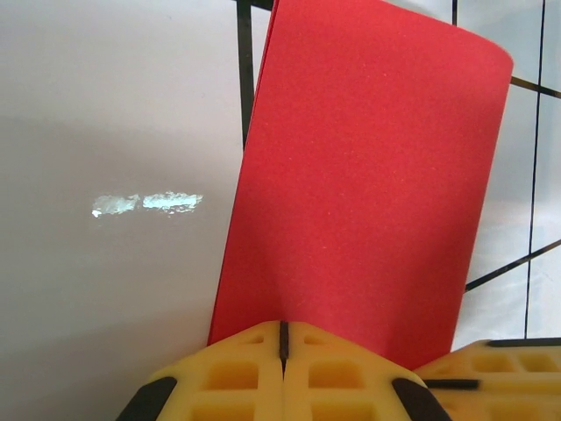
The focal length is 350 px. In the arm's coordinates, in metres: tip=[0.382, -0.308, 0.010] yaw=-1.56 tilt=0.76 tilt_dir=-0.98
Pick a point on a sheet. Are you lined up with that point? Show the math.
Sheet: at (368, 175)
Going straight down, the gripper lands at: (277, 335)
Gap right in the image ≈ 0.027 m
Gap up in the image ≈ 0.045 m
Image right, in the arm's axes = (cos(yaw), sin(yaw)) = (cos(-1.56), sin(-1.56)) = (0.011, -1.000)
Image up, in the arm's axes = (-sin(yaw), cos(yaw)) = (1.000, 0.011)
Move = gap right · image right + gap up · image up = 0.027 · (0.011, -1.000) + 0.045 · (1.000, 0.011) = (0.045, -0.027) m
Target = tip + move = (0.382, -0.308) + (0.045, -0.027) = (0.427, -0.335) m
Length of the move = √(0.045² + (-0.027)²) = 0.052 m
Lined up (within 0.02 m)? 0.052 ≥ 0.02, so no
